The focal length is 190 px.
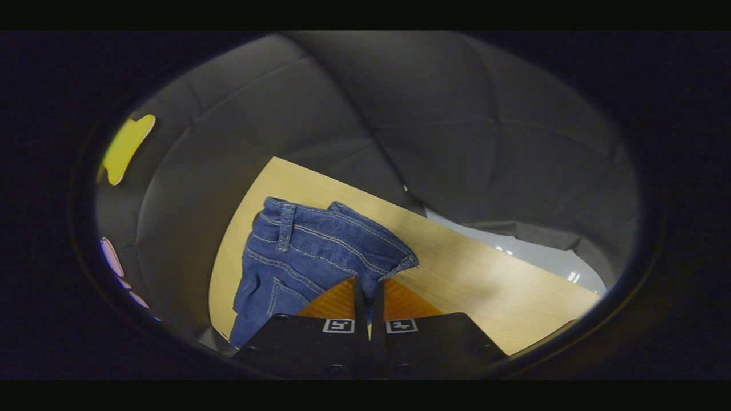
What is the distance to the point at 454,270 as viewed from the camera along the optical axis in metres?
0.126

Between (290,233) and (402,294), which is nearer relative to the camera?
(402,294)

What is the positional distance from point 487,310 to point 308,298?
158mm

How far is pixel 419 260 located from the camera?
138 mm

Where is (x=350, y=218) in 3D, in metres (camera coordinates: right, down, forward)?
(-0.013, 0.008, 0.149)

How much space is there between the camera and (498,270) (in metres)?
0.112

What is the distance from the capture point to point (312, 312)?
84mm

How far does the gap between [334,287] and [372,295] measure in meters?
0.028

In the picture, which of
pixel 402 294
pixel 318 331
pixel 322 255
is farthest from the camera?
pixel 322 255

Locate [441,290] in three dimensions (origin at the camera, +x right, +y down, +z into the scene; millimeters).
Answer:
(60, 74, 126)

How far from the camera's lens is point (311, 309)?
0.287 ft

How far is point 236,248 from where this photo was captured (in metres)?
0.296

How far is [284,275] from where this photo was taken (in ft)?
0.503

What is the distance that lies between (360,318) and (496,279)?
0.113 meters

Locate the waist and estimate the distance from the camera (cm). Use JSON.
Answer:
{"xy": [320, 230], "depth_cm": 15.4}

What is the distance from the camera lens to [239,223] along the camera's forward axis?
317 mm

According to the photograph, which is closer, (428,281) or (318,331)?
(318,331)

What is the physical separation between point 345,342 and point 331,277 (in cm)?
9.0
